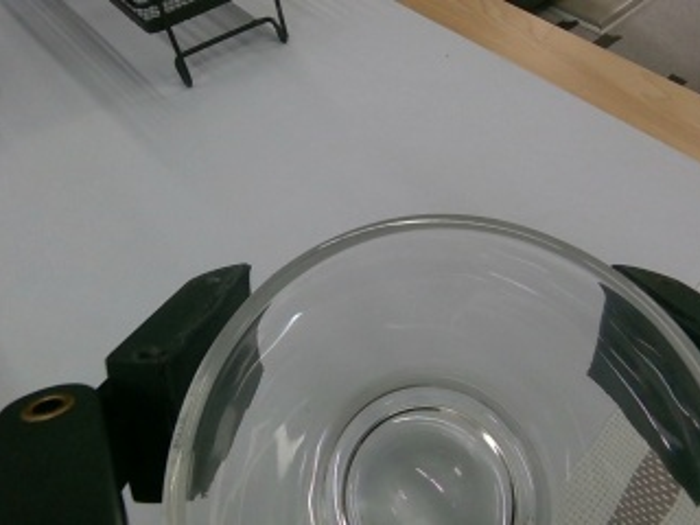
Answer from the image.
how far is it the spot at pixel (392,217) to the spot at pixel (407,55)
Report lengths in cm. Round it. Close to 12 centimetres.
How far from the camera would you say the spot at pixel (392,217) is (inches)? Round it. I'd say 8 inches.
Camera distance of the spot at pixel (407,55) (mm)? Approximately 268 millimetres.
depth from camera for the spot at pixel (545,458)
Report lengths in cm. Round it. That's 11 centimetres.
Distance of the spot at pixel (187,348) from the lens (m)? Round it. The spot at pixel (187,348) sits about 0.07 metres away.
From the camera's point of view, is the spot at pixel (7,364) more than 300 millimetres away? No
